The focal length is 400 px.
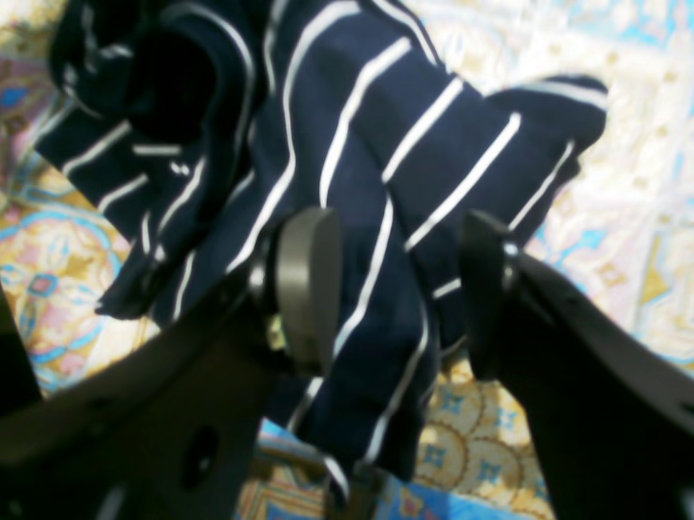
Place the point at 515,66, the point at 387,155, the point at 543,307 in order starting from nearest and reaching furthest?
the point at 543,307 → the point at 387,155 → the point at 515,66

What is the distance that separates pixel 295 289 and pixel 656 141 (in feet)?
0.743

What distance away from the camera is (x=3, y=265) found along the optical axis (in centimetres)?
25.7

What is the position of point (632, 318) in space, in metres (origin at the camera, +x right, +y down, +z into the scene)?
(0.150, 0.031, 0.191)

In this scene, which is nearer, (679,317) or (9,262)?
(679,317)

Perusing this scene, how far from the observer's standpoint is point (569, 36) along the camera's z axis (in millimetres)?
217

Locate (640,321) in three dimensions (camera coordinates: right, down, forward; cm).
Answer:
(15.4, 3.2, 19.1)

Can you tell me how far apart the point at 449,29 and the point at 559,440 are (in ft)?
0.775

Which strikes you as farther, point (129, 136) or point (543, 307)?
point (129, 136)

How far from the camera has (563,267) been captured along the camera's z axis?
0.659 ft

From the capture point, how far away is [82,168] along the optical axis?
235 mm

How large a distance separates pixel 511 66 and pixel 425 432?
21.1 cm

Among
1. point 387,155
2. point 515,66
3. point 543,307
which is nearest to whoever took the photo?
point 543,307

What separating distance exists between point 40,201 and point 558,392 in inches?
11.72

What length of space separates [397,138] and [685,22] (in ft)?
0.648

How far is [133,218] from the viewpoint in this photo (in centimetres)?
23.3

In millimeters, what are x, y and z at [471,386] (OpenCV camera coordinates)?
(66, 66, 202)

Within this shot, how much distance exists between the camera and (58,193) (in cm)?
25.7

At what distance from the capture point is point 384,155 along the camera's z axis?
174mm

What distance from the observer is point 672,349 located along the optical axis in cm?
18.6

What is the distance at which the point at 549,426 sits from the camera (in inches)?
2.91

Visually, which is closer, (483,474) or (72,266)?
(483,474)

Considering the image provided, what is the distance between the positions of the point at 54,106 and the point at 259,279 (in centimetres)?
25.5
